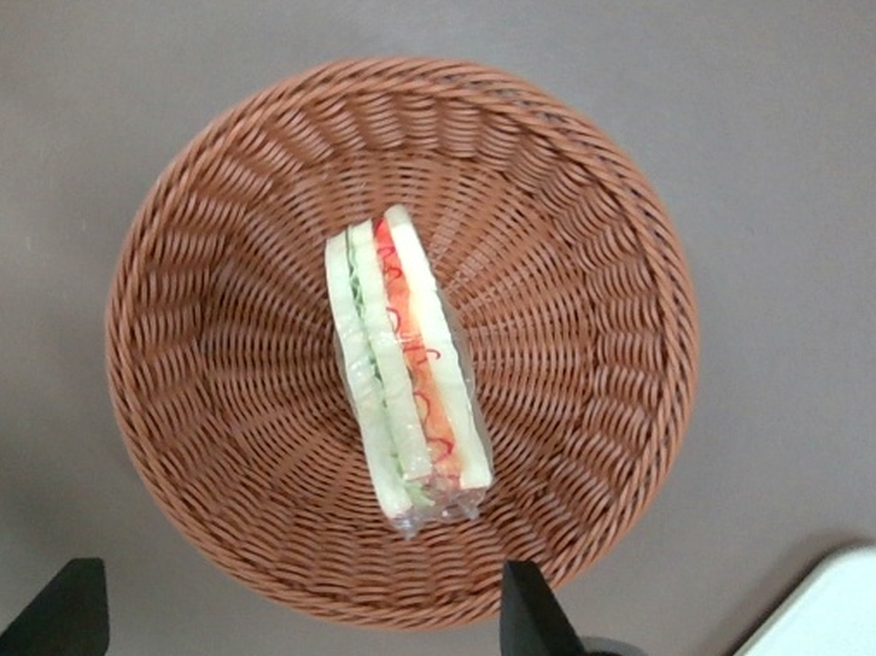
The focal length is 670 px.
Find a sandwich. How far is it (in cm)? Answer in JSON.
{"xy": [405, 366], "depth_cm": 28.8}
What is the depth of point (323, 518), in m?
0.399
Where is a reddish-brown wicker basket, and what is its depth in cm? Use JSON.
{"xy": [184, 451], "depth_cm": 37.0}
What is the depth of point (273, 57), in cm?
35.4
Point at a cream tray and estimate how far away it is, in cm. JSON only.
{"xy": [838, 641], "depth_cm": 40.4}
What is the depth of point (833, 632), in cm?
40.3
